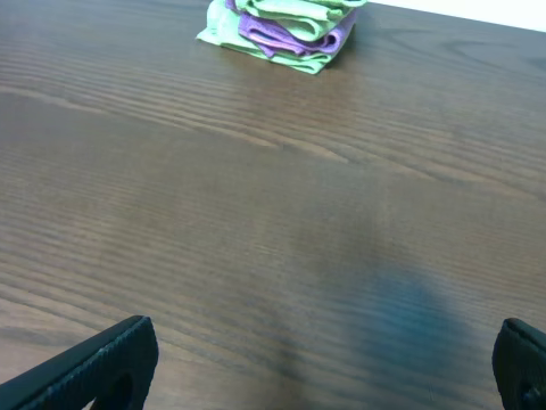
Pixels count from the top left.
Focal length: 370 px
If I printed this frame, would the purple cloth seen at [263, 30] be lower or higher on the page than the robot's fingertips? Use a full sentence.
The purple cloth seen at [263, 30] is higher in the frame.
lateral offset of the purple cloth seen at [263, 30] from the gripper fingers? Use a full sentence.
The off-center distance of the purple cloth seen at [263, 30] from the gripper centerline is 60 mm left.
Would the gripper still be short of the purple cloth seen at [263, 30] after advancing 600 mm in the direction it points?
No
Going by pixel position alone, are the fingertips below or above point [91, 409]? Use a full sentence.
In the photo, the fingertips are above point [91, 409].
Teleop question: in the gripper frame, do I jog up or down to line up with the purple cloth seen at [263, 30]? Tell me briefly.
The gripper should go up.
